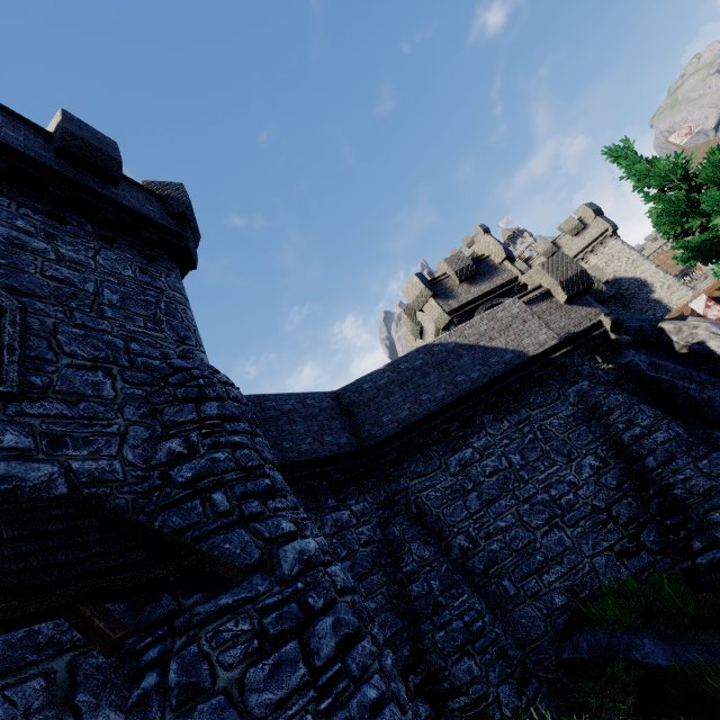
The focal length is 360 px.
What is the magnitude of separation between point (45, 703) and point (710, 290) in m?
35.8

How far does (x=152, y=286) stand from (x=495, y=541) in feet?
38.7

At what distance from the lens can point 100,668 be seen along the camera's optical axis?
3.71 m

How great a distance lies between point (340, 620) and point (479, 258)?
20.6 metres

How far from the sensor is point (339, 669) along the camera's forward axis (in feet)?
14.5

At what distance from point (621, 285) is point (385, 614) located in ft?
117

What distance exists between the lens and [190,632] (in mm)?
4145

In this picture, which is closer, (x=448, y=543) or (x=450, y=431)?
(x=448, y=543)

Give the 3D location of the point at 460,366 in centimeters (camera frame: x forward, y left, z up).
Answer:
(1338, -374, -23)

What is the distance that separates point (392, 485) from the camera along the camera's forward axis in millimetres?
12031

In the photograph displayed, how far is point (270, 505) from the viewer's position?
19.0 feet

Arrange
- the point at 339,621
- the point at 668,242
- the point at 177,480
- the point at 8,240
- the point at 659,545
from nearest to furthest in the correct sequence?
1. the point at 339,621
2. the point at 177,480
3. the point at 8,240
4. the point at 659,545
5. the point at 668,242

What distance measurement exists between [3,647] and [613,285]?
4113 cm

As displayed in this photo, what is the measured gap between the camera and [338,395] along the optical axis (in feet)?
44.1

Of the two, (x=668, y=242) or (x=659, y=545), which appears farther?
(x=668, y=242)

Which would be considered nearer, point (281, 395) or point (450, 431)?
point (281, 395)

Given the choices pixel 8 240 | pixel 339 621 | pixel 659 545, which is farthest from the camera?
pixel 659 545

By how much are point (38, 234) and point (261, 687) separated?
28.5 feet

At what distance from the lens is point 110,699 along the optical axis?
11.9ft

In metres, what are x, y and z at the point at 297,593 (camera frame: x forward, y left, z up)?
(4.85, 0.84, -3.14)

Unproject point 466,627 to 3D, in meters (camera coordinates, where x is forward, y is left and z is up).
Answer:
(8.80, -2.60, -6.53)

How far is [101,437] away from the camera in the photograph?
533 cm

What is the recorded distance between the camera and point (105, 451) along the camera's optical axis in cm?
523
